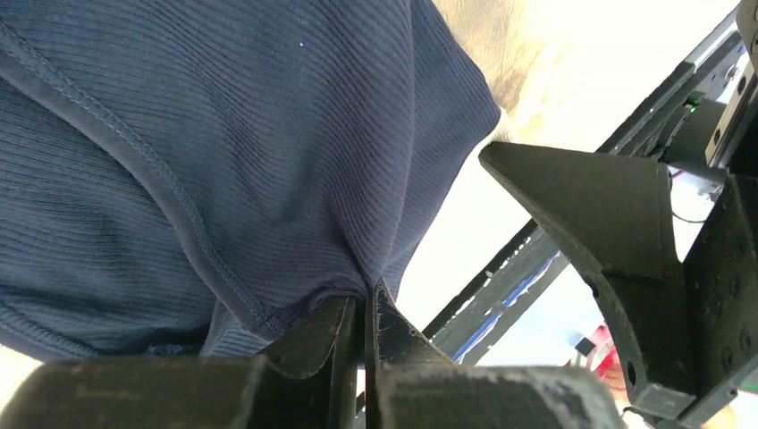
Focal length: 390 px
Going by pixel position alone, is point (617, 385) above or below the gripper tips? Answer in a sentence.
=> Point (617, 385) appears below the gripper tips in the image.
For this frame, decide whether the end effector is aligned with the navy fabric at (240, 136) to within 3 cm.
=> No
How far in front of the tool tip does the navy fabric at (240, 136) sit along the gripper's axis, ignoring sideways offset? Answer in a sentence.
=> Looking down the gripper's axis, the fingertips are behind the navy fabric at (240, 136) by 1.1 cm.
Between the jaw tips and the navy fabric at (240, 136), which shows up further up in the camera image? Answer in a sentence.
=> The navy fabric at (240, 136) is further up in the camera image.
